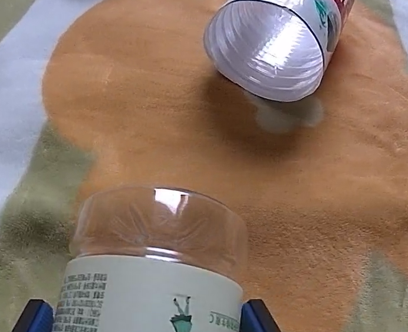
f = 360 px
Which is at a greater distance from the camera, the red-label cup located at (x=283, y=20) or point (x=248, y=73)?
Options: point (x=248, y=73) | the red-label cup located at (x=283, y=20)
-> point (x=248, y=73)
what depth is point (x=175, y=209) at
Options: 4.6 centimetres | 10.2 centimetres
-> 10.2 centimetres
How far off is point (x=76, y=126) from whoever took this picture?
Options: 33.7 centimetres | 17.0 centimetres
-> 17.0 centimetres
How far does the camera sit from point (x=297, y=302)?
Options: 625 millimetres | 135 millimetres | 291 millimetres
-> 135 millimetres
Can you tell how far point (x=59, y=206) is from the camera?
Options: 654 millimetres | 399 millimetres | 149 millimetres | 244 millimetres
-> 149 millimetres
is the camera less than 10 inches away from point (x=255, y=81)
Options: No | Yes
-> Yes
